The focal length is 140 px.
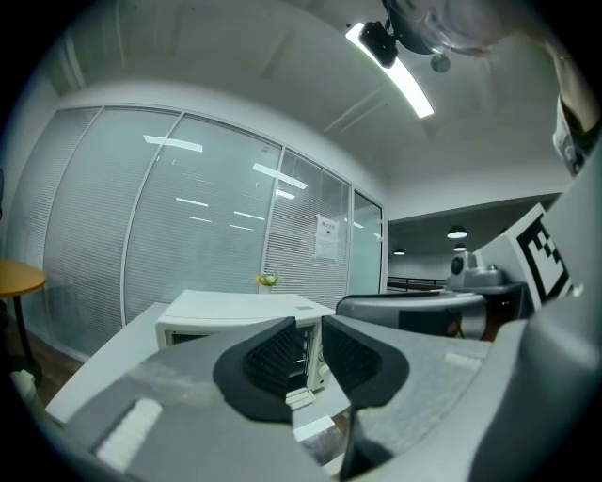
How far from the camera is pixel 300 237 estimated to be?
4.563ft

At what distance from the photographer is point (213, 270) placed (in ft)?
3.167

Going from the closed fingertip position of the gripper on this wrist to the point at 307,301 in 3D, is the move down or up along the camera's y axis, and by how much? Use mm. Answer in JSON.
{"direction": "down", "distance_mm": 147}

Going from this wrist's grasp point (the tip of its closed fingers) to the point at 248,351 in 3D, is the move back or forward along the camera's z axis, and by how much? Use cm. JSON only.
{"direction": "back", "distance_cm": 5.2}

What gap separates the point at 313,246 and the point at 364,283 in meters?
1.079

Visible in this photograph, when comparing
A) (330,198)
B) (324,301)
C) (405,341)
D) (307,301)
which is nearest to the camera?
(405,341)

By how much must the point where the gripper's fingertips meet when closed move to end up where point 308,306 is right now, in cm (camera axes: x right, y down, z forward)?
(0.4, 14.0, 30.2)

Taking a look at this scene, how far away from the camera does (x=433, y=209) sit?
1731 mm

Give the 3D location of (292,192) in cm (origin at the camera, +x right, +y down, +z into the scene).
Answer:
(-12.1, -51.2, 137.8)

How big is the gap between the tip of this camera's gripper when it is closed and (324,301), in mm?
1519

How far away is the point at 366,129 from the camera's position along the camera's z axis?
197.4 cm

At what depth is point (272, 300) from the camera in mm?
437

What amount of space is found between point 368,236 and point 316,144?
150.8cm

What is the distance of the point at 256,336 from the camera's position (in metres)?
0.072

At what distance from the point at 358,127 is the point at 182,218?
9.255 feet

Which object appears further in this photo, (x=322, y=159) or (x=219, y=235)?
(x=322, y=159)

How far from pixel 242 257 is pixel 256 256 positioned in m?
0.117

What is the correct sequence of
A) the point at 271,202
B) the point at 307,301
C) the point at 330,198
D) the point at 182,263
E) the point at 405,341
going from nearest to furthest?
1. the point at 405,341
2. the point at 307,301
3. the point at 182,263
4. the point at 271,202
5. the point at 330,198

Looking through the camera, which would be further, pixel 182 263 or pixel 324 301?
pixel 324 301

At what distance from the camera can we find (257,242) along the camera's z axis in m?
1.163

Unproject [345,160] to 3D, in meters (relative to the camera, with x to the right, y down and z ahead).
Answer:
(0.614, -1.225, 1.882)

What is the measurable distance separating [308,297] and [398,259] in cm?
470.9

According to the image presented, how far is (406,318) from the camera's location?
68mm

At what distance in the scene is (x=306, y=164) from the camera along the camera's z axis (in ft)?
4.928

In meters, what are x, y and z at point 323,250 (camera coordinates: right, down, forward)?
(0.206, 0.083, 1.525)

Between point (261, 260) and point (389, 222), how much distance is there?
2.344 m
